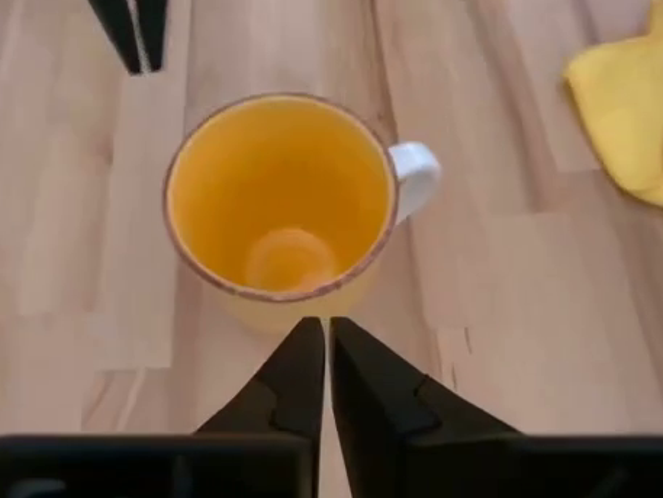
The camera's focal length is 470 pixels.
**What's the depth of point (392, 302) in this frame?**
26.5 cm

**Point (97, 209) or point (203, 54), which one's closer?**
point (97, 209)

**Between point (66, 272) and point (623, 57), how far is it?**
37.5 cm

